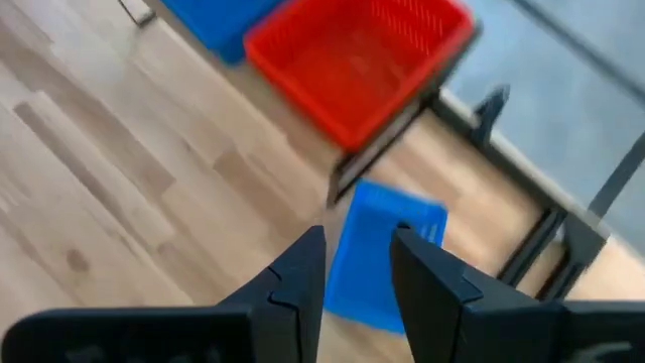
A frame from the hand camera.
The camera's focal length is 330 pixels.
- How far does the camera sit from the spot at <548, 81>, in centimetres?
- 146.7 centimetres
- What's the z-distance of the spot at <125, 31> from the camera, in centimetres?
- 48.5 centimetres
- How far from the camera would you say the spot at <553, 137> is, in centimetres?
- 140.2 centimetres
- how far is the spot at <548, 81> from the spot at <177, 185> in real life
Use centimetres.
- 165.0 centimetres
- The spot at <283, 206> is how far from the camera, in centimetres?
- 43.7 centimetres
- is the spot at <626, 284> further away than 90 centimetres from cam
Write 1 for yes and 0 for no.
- 0
